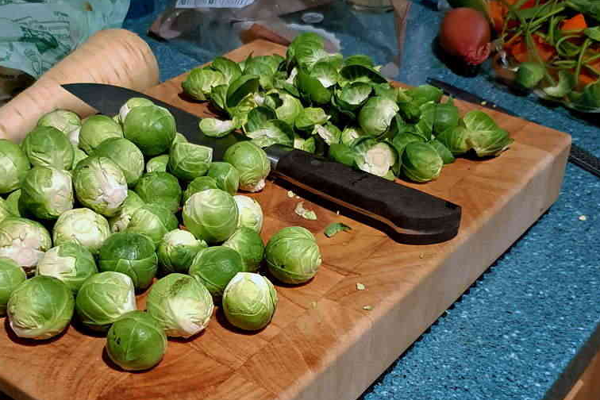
<question>In this image, which is closer: the chef's knife seen at column 317, row 175 or the brussels sprout seen at column 40, row 308?</question>
<answer>The brussels sprout</answer>
<question>Does the brussels sprout seen at column 40, row 308 measure less than 2 cm from side to side? Write 1 for yes and 0 for no.</question>
<answer>0</answer>
<question>The brussels sprout seen at column 40, row 308 and the chef's knife seen at column 317, row 175: distance?</question>
<answer>20.5 cm</answer>
<question>What's the distance to the pile of brussels sprouts seen at column 113, row 233 from the camera position?</question>
<answer>76.9 cm</answer>
